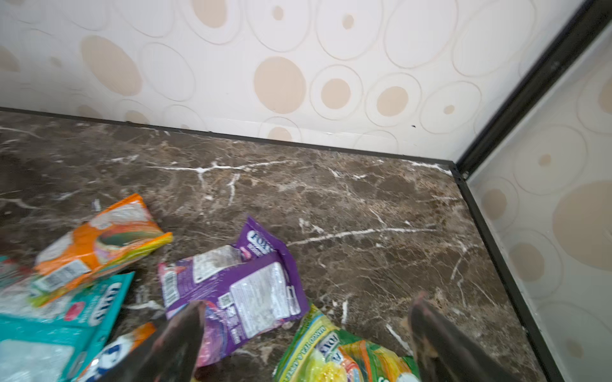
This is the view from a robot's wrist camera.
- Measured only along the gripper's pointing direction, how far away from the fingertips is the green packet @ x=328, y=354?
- 6.3 cm
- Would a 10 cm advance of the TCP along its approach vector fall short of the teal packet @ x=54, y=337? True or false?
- false
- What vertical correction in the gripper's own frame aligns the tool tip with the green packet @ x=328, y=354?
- down by 15.1 cm
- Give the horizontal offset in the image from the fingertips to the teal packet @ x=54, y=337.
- left by 25.4 cm
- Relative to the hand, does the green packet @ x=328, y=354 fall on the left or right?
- right
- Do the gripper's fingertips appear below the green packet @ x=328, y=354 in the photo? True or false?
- false
